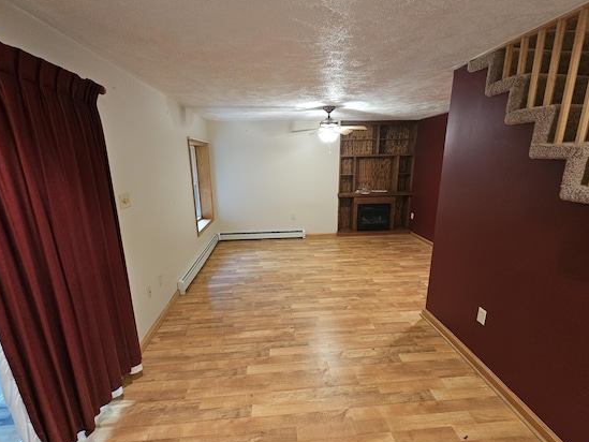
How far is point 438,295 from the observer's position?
2511mm

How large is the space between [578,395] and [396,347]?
113 cm

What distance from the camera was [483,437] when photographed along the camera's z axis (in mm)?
1518

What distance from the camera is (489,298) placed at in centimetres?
191

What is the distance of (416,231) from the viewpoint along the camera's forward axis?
18.0 feet

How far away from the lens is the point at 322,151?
531 centimetres

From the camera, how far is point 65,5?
4.18 ft

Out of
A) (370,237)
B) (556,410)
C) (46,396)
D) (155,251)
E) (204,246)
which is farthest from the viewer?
(370,237)

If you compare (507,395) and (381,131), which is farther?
(381,131)

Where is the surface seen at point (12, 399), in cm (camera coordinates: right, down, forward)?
(-115, 73, 110)

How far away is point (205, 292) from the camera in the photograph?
3323 millimetres

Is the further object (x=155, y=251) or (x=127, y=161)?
(x=155, y=251)

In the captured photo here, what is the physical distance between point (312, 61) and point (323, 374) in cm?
227

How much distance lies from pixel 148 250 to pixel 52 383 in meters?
1.32

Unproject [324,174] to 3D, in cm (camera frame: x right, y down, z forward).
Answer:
(59, -90, 541)

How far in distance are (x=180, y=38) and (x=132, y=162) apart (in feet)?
3.58

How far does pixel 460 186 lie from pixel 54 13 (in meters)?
2.70

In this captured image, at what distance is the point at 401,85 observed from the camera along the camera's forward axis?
2.62 meters

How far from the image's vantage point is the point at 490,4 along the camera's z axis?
127 cm

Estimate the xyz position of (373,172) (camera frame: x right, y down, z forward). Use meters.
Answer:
(1.65, -0.99, 5.71)

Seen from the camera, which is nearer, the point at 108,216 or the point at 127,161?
the point at 108,216

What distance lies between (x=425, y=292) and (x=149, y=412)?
9.65ft

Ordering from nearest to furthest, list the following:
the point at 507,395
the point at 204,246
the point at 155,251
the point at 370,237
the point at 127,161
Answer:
1. the point at 507,395
2. the point at 127,161
3. the point at 155,251
4. the point at 204,246
5. the point at 370,237
